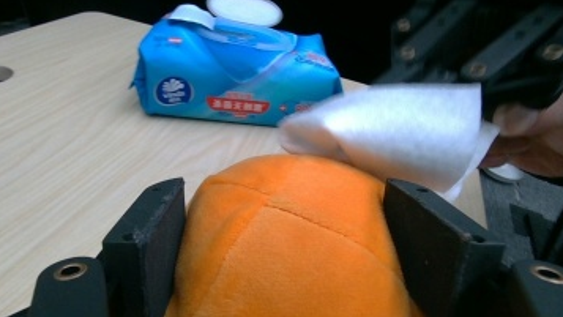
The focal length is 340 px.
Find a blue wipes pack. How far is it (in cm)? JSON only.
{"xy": [227, 70], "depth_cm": 31.3}
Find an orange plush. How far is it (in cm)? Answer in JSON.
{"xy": [292, 300], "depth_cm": 7.2}
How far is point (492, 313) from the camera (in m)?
0.067
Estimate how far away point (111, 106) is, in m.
0.348
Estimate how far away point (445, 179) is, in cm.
10.8
